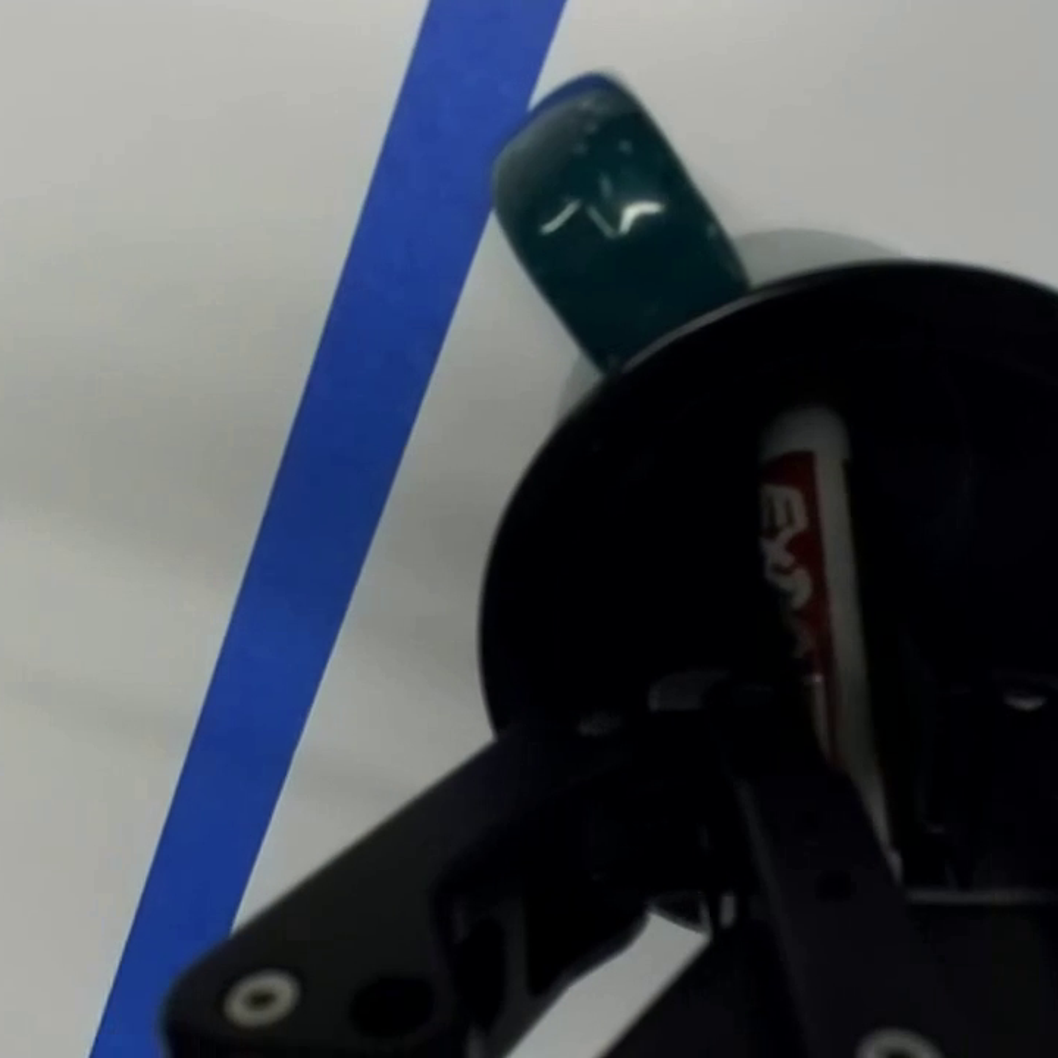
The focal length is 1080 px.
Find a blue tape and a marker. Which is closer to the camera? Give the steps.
Blue tape: pixel (321, 531), depth ~ 23.6 cm
Marker: pixel (807, 573), depth ~ 16.0 cm
Depths: 16.0 < 23.6
Closer: marker
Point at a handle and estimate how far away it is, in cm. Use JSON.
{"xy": [623, 221], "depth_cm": 14.2}
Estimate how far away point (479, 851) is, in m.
0.099
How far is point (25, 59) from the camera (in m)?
0.203
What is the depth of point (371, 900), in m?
0.093
